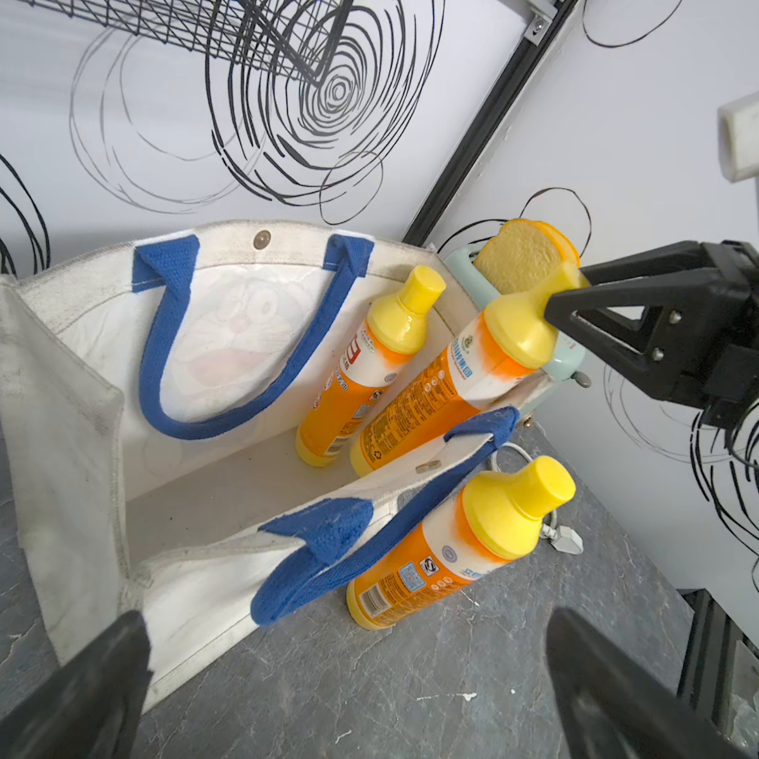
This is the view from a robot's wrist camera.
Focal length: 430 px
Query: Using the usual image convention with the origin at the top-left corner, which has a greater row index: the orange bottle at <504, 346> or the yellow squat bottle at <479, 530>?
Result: the yellow squat bottle
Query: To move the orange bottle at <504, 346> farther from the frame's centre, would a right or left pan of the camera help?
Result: left
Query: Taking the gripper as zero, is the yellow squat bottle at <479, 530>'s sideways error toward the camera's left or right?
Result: right
